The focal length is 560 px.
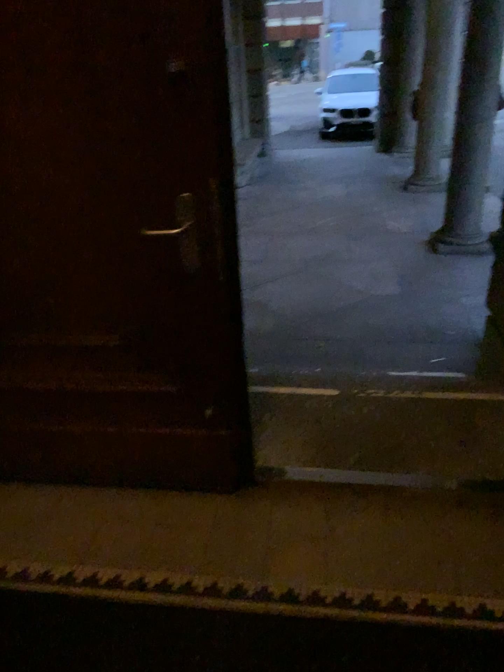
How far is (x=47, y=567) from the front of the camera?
183cm

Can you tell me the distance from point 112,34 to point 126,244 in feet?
1.87

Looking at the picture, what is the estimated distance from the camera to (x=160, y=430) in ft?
6.56

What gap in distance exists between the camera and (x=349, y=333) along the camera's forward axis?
15.7 ft

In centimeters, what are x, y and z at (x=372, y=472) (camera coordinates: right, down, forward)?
(46, 54, 210)

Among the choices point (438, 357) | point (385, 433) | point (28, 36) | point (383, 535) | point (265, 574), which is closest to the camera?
point (28, 36)

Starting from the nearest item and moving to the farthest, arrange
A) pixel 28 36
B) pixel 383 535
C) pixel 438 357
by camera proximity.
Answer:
pixel 28 36
pixel 383 535
pixel 438 357

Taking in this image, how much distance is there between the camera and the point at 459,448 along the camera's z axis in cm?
220

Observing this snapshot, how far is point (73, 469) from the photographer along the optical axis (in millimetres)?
2143

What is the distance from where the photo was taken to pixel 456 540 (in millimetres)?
1845

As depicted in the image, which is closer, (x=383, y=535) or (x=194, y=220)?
(x=194, y=220)

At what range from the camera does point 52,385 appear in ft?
6.53

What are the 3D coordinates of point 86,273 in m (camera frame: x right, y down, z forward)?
(-0.53, -0.18, 1.78)

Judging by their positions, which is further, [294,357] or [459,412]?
[294,357]

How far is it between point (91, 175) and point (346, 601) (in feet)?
4.82

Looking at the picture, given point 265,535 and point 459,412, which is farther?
point 459,412

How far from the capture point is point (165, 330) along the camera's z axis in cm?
183

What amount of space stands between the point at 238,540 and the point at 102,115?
141cm

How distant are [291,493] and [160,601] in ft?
2.00

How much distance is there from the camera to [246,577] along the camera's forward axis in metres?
1.76

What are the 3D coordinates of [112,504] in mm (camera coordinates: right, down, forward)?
(-516, 656, 2080)

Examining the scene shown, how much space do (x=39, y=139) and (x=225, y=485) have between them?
4.39 ft

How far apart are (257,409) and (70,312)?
1021 millimetres
